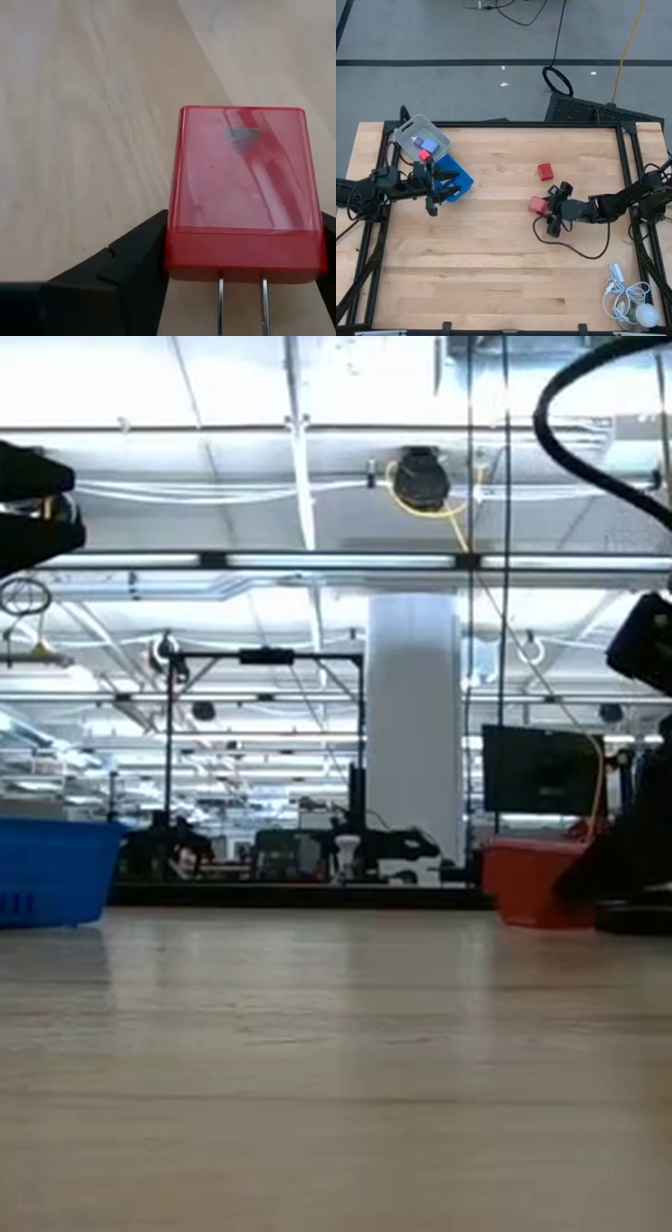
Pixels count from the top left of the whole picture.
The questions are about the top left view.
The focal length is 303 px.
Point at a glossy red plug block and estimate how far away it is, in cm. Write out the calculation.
Pixel: (244, 191)
Edges: (168, 220), (322, 220)
Span in pixels = 322 - 168 = 154 px
True span ~ 4.4 cm
Depth = focal length * true span / span in pixels = 303 * 4.4 / 154 = 8.7 cm
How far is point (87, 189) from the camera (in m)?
0.136
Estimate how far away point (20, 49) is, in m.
0.187
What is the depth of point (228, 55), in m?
0.202
